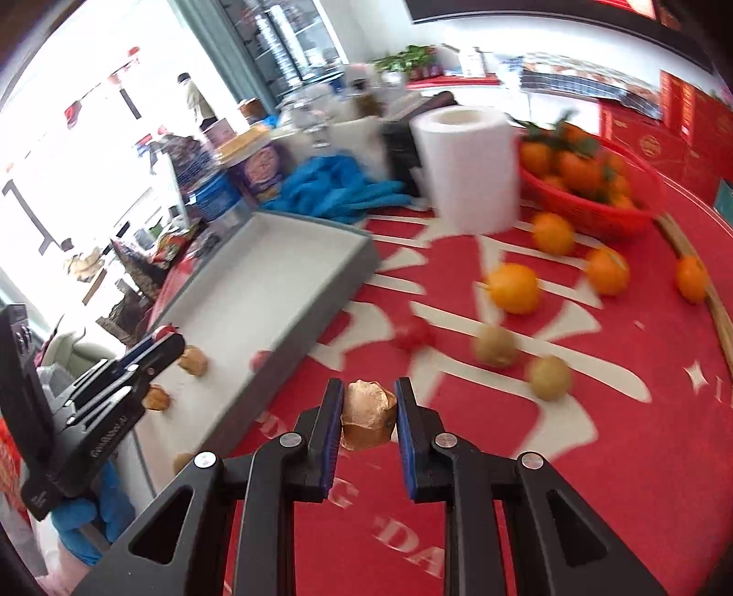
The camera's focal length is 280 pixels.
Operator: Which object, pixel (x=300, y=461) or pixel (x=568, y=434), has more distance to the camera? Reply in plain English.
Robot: My answer is pixel (x=568, y=434).
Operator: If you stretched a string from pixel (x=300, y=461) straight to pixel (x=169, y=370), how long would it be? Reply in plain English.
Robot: Around 289 mm.
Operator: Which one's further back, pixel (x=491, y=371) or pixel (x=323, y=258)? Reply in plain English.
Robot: Pixel (x=323, y=258) is deeper.
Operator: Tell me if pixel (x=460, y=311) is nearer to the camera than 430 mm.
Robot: yes
